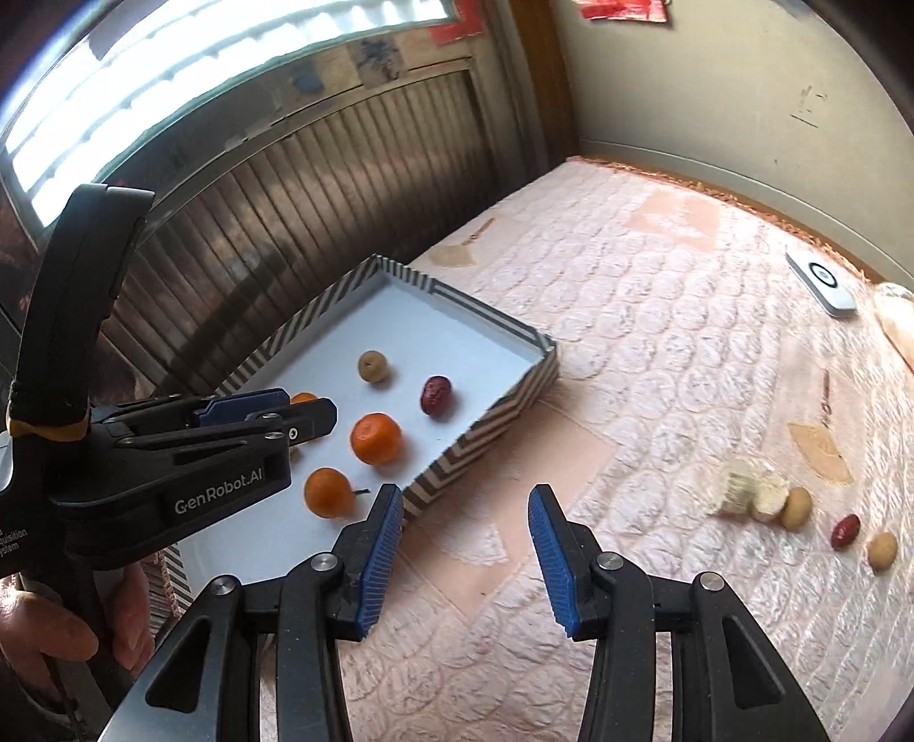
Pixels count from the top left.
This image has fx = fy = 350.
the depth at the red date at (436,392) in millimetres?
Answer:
230 mm.
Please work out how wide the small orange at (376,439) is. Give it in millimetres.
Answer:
I'd put it at 33 mm.
